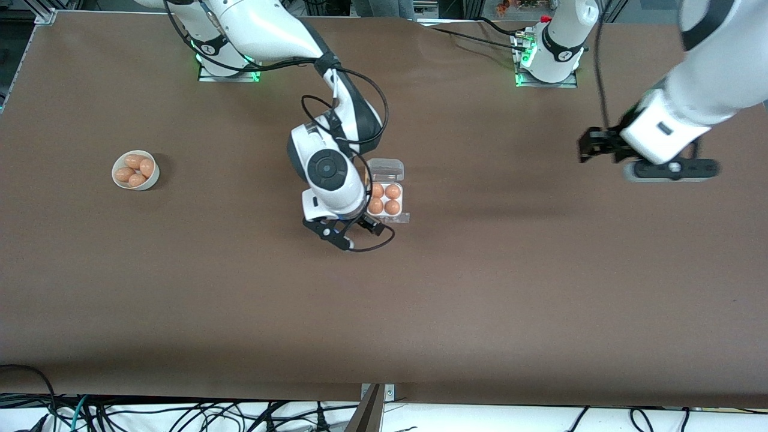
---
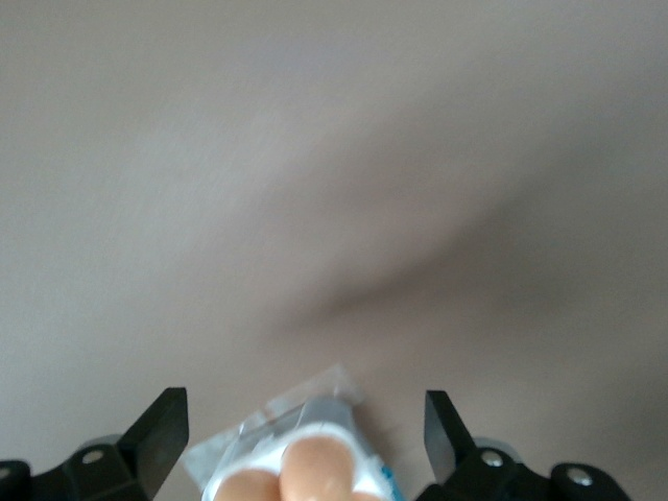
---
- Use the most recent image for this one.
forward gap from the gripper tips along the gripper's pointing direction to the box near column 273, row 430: 8.8 cm
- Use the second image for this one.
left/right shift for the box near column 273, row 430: Left by 2.9 cm
